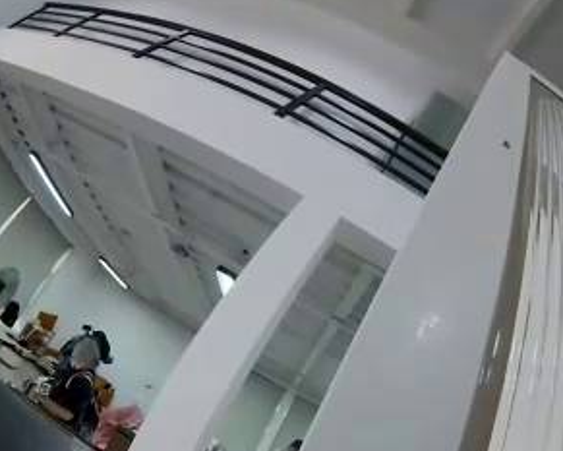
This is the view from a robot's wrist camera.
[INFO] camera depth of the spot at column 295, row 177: 1.6m
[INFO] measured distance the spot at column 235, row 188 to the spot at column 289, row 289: 1.3m
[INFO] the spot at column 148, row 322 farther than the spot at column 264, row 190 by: 4.4m
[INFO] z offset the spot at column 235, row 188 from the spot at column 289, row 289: 1.1m
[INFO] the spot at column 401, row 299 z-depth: 0.1m
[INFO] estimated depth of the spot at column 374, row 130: 2.3m
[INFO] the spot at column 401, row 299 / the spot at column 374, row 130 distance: 2.5m
